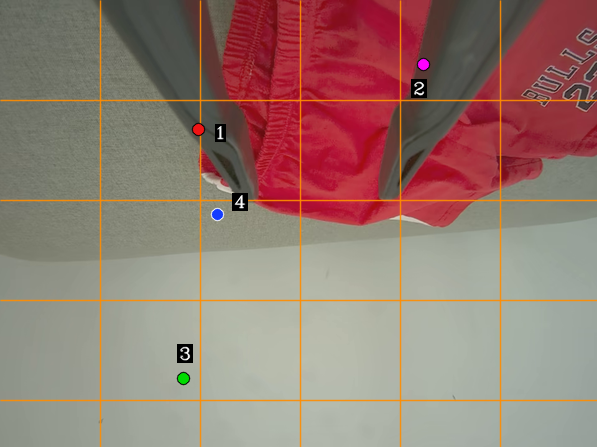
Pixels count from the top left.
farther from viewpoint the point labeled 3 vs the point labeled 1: the point labeled 3
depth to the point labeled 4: 333 millimeters
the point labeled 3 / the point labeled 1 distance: 528 millimeters
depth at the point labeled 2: 68 millimeters
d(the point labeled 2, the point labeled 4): 292 millimeters
